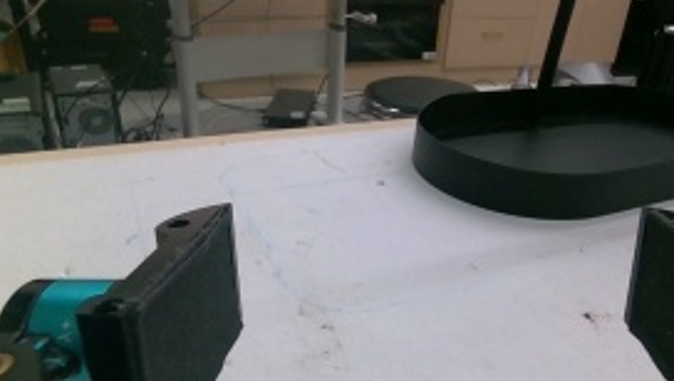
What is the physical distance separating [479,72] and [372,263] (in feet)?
10.04

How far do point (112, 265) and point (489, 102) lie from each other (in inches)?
12.33

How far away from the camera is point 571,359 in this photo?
0.21 meters

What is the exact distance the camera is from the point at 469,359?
208mm

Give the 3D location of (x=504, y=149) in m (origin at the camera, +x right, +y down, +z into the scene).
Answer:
(0.132, -0.032, 0.417)

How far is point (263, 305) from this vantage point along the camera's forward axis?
0.24m

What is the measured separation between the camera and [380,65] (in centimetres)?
296.9

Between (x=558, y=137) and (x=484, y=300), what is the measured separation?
0.26m

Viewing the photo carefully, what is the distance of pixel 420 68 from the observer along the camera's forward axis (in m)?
3.03

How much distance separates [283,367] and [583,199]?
8.14 inches

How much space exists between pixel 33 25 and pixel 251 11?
0.92 metres

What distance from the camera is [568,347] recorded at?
0.22 m

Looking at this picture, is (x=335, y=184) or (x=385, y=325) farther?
(x=335, y=184)

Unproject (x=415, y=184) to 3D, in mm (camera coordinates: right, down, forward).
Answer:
(52, -4, 355)

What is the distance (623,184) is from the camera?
0.31m

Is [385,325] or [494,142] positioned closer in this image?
[385,325]

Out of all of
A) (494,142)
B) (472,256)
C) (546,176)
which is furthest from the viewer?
(494,142)

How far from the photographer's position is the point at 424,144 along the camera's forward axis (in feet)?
1.15

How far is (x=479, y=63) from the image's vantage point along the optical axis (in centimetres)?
310.2

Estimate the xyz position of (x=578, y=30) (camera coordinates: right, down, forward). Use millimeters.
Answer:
(1449, -961, 3150)

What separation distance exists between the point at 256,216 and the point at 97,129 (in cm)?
145.1

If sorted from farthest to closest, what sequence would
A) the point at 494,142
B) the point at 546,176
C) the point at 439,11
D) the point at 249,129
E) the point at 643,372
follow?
the point at 439,11 → the point at 249,129 → the point at 494,142 → the point at 546,176 → the point at 643,372
